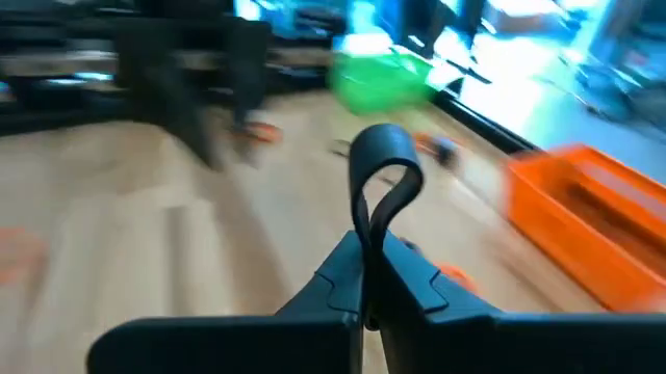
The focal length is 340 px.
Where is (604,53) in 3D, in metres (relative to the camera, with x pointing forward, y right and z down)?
(3.188, 2.525, -1.280)

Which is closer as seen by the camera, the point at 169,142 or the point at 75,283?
the point at 75,283

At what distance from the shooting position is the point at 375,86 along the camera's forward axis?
48.3 centimetres

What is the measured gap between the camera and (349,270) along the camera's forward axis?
74mm

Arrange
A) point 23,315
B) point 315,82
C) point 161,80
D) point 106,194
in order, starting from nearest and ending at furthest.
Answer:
1. point 161,80
2. point 23,315
3. point 106,194
4. point 315,82

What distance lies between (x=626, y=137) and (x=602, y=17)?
1697 mm

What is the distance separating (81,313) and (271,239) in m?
0.149

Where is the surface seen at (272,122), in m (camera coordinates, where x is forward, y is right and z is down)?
(0.488, -0.098, -0.094)

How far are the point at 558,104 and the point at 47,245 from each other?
317.5 cm

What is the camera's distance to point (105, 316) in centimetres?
24.3

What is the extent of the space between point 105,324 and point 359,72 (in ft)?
1.628

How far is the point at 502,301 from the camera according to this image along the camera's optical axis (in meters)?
0.262

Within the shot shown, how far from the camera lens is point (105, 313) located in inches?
9.64

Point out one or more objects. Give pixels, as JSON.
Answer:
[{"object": "black rubber band", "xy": [385, 177]}]

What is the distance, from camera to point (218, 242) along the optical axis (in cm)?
30.3

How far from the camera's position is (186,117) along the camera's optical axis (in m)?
0.155

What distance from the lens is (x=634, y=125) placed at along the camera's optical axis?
2406mm

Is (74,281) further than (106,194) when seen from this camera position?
No
